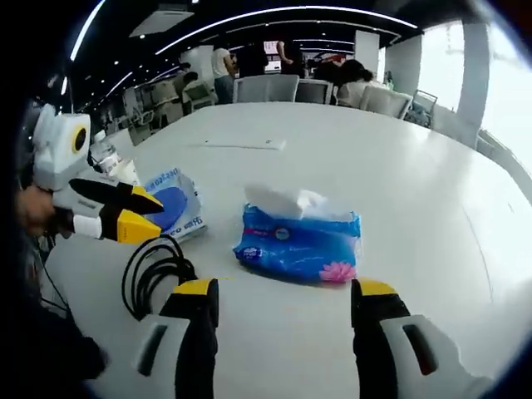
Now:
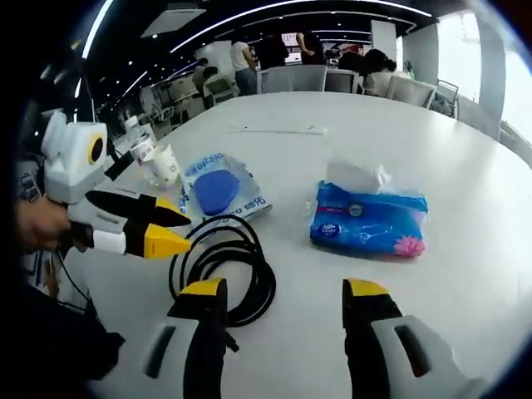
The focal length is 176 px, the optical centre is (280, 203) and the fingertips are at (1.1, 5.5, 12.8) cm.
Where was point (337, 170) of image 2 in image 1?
[258, 195]
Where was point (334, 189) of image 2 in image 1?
[259, 212]
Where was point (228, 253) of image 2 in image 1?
[168, 267]
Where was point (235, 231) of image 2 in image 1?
[170, 250]
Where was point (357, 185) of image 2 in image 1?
[280, 210]
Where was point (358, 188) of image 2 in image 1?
[281, 213]
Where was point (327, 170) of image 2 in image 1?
[247, 195]
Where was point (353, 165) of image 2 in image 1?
[273, 190]
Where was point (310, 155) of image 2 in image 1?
[259, 172]
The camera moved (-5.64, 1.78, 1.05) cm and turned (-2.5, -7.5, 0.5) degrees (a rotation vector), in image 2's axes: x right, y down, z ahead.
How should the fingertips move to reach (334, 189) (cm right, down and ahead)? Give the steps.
In image 1: (259, 212)
Lens distortion: small
Without the rotation = (259, 212) rotated by (2.5, 7.5, -0.5) degrees = (282, 204)
Shift in x = 282 - 334 = -52 px
Pixels from centre = 282 - 280 = 2 px
Depth = (focal length * move right - pixels from centre * move ahead) / shift = (176 * (-5.64) - 2 * 1.05) / (-52) = (-992.64 - 2.1) / (-52) = -994.74 / (-52) = 19.1 cm
Right of the camera ~ 6.1 cm
Down from the camera ~ -1.6 cm
From the fingertips = (right, down, depth) - fingertips = (6.1, -1.6, 19.1) - (1.1, 5.5, 12.8) = (5.0, -7.1, 6.3) cm
If I closed now, would that point be between the fingertips? no
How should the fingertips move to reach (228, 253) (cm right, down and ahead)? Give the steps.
In image 1: (168, 267)
Lens distortion: too large to triangulate
Depth by eye ~ 18.9 cm
Right of the camera ~ -5.9 cm
Down from the camera ~ 5.7 cm
From the fingertips = (right, down, depth) - fingertips = (-5.9, 5.7, 18.9) - (1.1, 5.5, 12.8) = (-7.0, 0.2, 6.1) cm
If I closed now, would that point be between the fingertips? no
